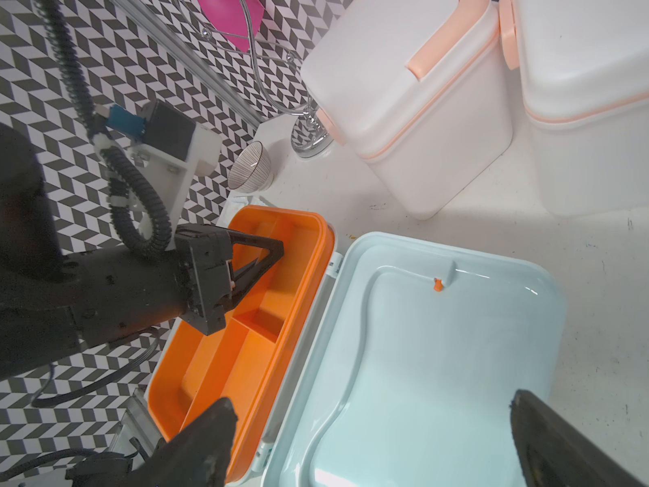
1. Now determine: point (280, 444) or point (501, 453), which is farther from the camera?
point (280, 444)
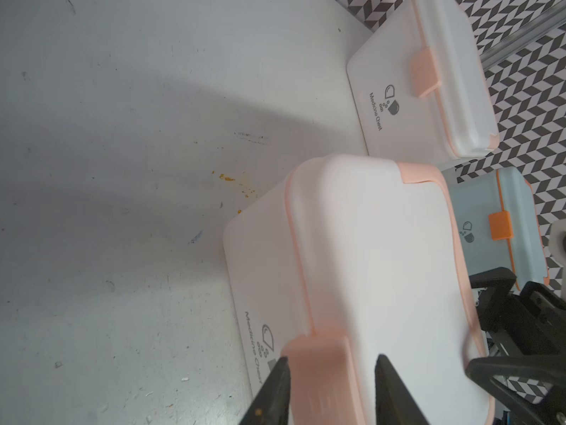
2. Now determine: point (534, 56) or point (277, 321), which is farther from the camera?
point (534, 56)
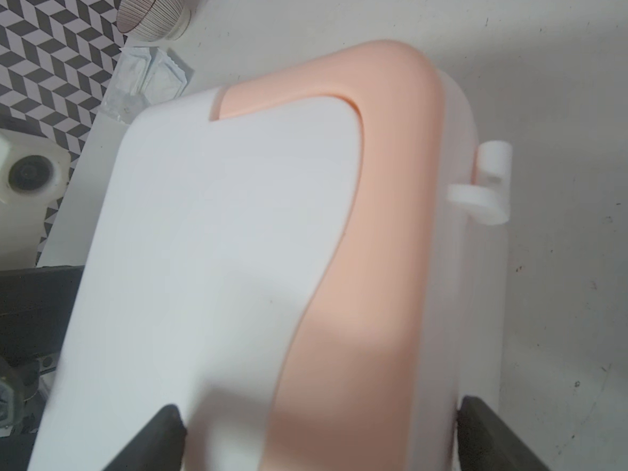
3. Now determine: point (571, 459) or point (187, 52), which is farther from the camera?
point (187, 52)
